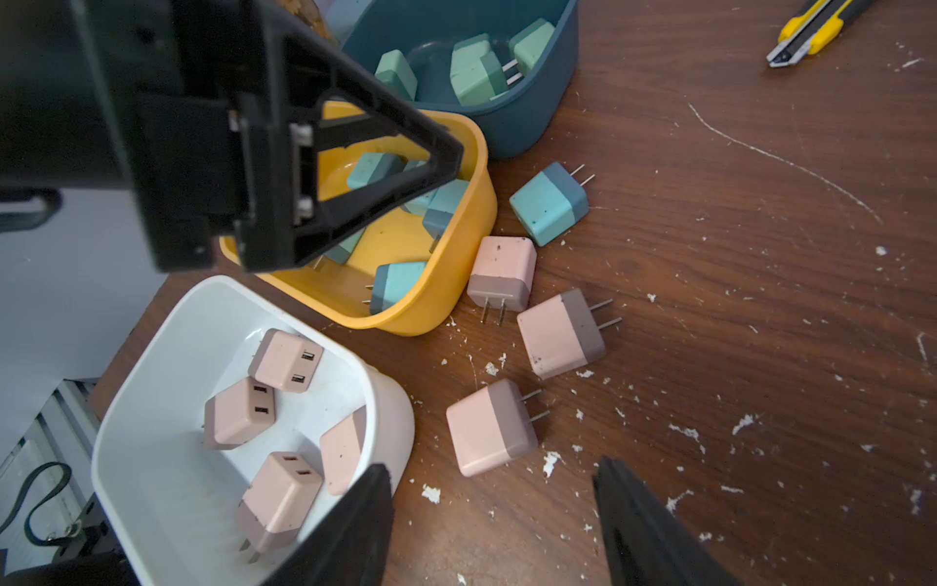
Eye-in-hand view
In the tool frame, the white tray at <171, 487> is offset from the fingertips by 24.7 cm left, 15.3 cm down and 10.3 cm forward.
